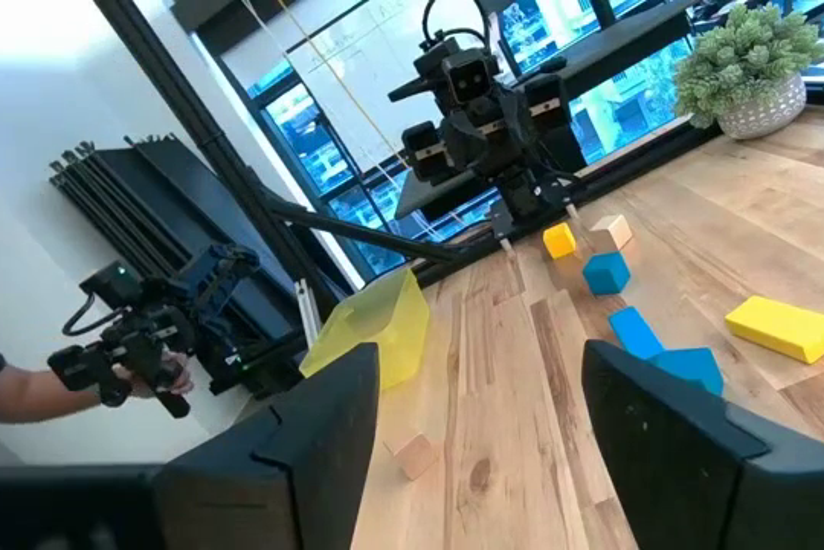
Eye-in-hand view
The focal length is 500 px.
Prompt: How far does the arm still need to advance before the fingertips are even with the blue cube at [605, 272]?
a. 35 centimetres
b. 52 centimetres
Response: a

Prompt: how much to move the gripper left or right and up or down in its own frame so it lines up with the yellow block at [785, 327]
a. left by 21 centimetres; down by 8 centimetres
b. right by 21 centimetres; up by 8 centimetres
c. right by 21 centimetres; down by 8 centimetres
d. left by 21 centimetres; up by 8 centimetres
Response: c

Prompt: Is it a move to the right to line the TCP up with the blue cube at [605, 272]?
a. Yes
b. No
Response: a

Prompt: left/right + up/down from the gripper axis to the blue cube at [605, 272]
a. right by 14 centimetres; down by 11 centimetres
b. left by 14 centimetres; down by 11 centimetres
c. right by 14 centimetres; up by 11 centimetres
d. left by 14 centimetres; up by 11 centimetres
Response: a

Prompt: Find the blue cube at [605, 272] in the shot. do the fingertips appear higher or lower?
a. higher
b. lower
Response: b

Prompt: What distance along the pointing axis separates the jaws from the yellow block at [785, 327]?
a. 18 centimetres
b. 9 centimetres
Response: a

